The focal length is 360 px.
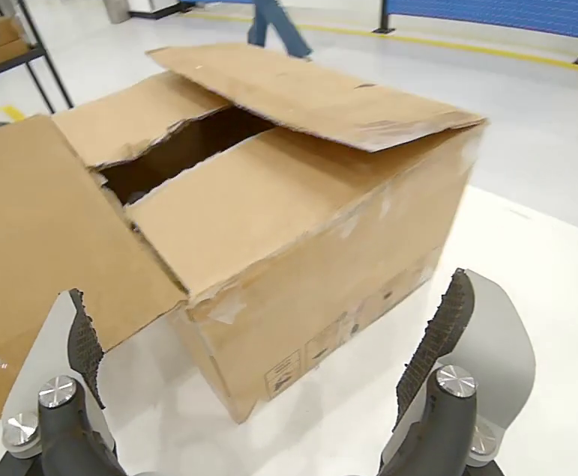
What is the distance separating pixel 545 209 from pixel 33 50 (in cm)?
192.4

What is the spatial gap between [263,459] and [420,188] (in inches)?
8.89

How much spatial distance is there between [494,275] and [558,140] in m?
1.680

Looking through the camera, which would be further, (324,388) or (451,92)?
(451,92)

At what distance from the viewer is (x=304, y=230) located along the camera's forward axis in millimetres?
197

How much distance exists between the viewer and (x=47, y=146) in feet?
1.019

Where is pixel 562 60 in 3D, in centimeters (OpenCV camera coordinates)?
(168.7, -110.2, 227.9)

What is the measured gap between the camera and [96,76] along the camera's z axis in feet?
9.747

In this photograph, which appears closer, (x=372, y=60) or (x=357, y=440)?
(x=357, y=440)

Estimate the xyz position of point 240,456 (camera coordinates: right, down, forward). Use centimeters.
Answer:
(-4.0, 16.8, 25.9)

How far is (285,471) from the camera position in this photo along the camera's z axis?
249 mm

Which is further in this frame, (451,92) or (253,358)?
(451,92)

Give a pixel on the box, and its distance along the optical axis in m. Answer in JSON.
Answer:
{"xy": [289, 225], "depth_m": 0.201}

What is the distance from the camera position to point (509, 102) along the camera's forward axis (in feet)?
6.287

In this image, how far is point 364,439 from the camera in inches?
10.26

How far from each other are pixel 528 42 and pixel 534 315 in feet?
9.393

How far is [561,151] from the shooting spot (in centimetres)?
156.8

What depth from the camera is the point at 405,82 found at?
85.73 inches
